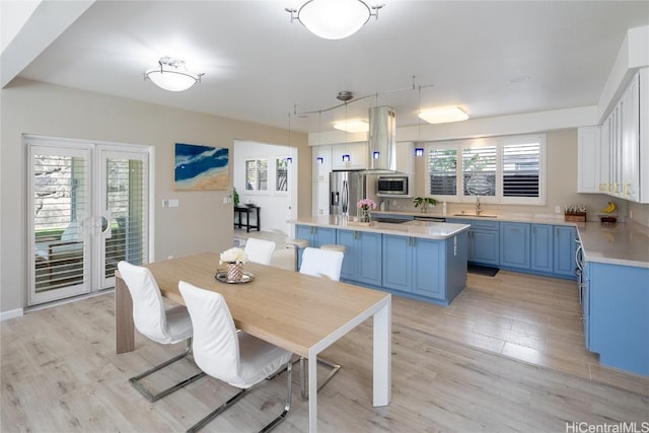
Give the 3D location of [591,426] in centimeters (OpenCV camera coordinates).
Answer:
(159, 125, 198)

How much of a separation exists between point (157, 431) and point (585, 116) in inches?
244

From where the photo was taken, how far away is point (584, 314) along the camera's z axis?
3.01 m

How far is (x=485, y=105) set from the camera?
482cm

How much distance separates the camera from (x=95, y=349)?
2.91 metres

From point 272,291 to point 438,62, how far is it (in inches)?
103

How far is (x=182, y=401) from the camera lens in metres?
2.22

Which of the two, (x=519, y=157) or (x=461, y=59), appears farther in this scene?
(x=519, y=157)

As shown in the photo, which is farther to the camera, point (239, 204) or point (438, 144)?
point (239, 204)

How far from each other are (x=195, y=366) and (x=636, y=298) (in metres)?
3.41

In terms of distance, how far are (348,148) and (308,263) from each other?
4788mm

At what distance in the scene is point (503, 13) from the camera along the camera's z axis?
7.59ft

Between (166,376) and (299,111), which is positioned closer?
(166,376)

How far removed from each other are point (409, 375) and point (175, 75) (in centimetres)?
322

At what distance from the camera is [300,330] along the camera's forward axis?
1674 mm

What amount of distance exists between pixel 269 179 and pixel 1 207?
20.7 ft

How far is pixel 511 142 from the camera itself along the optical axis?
572 centimetres

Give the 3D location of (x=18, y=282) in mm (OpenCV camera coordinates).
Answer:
(-3355, 723, 3654)

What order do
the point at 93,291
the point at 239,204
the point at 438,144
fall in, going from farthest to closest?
the point at 239,204
the point at 438,144
the point at 93,291

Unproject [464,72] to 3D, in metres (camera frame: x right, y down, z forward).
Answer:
(1.45, -1.49, 3.45)

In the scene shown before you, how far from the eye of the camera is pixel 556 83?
12.5ft

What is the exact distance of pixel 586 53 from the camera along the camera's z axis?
2.97 meters

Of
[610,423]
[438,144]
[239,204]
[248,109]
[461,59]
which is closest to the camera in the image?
[610,423]
